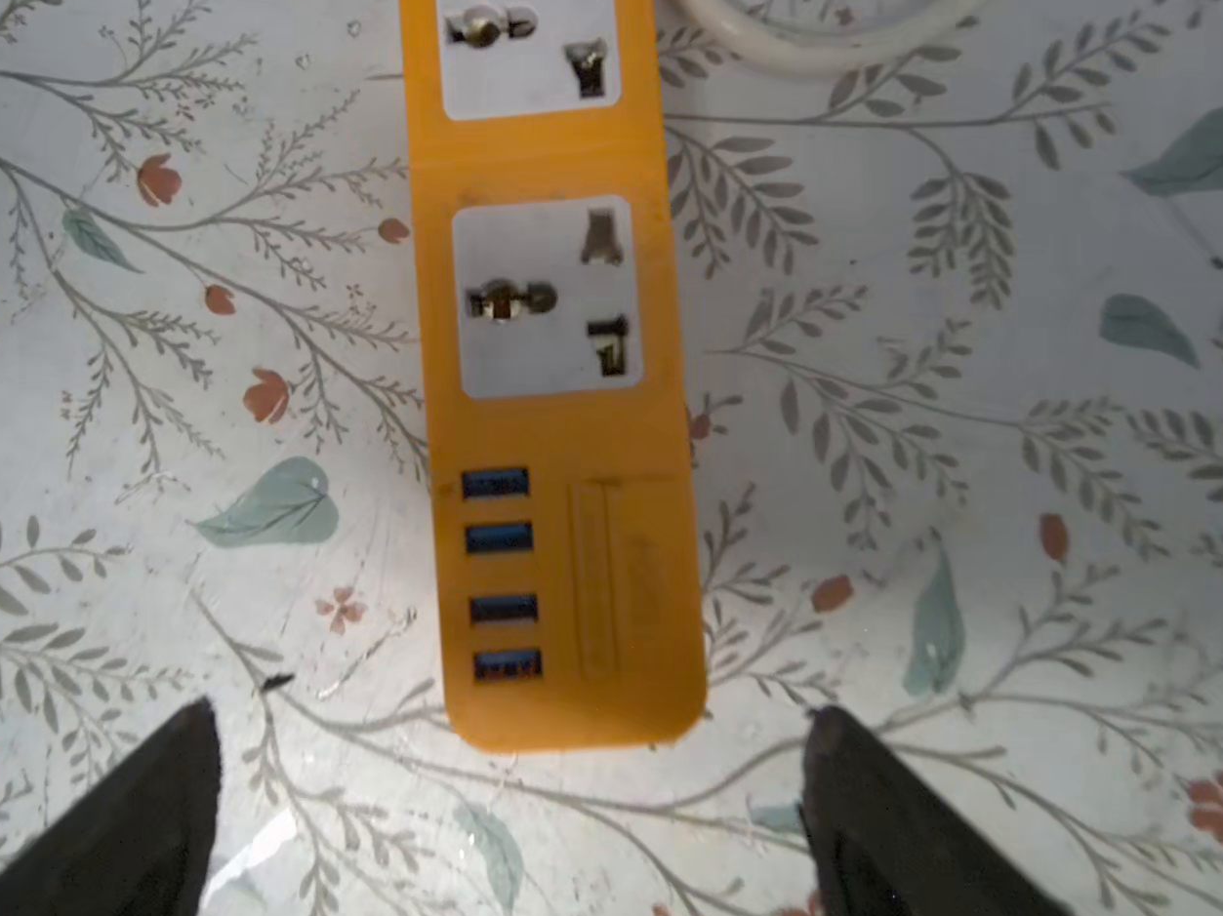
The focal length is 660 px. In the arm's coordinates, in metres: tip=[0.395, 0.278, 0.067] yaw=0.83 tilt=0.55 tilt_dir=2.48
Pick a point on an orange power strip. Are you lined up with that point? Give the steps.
Orange power strip: at (572, 644)
Going straight down, the gripper lands at: (516, 670)
Offset right in the image: about 0.011 m
Offset up in the image: about 0.004 m
Image right, in the arm's axes = (cos(yaw), sin(yaw)) = (cos(0.83), sin(0.83)) = (0.675, 0.738)
Image up, in the arm's axes = (-sin(yaw), cos(yaw)) = (-0.738, 0.675)
Move = offset right * image right + offset up * image up = 0.011 * (0.675, 0.738) + 0.004 * (-0.738, 0.675) = (0.004, 0.011) m
Target = tip + move = (0.395, 0.278) + (0.004, 0.011) = (0.399, 0.289) m
Length of the move = sqrt(0.004^2 + 0.011^2) = 0.012 m
Lined up (within 0.02 m)? 0.012 < 0.02, so yes
